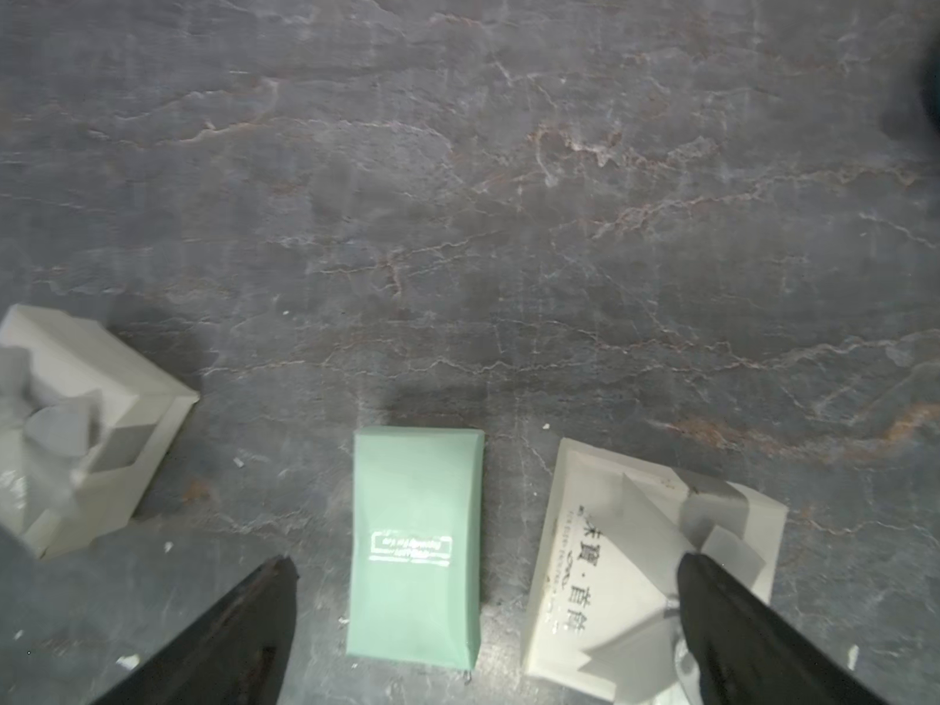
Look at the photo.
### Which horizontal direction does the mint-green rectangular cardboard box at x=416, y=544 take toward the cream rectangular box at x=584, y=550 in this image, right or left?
right

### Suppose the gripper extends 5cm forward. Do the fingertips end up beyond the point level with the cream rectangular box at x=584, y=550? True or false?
true

